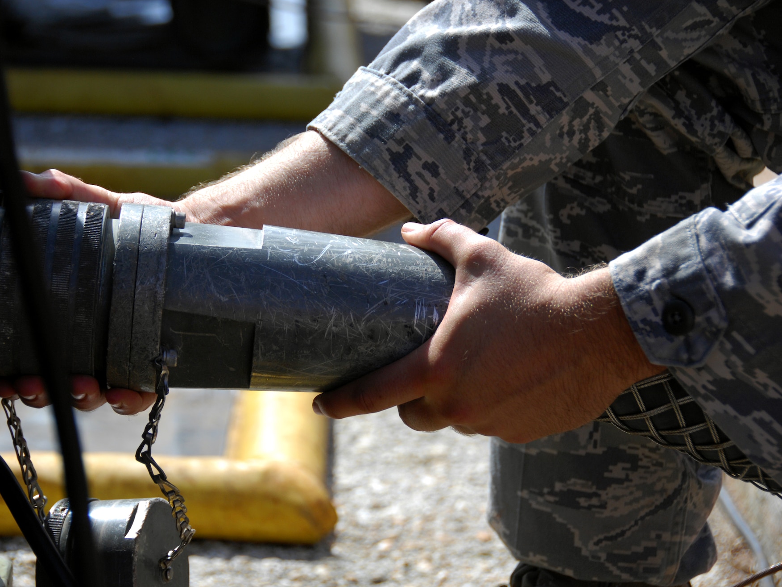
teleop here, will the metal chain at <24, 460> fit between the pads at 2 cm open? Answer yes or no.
yes
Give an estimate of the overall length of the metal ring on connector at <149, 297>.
Estimated 11.1 cm.
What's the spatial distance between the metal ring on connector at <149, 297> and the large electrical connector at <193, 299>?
They're about 2.7 cm apart.
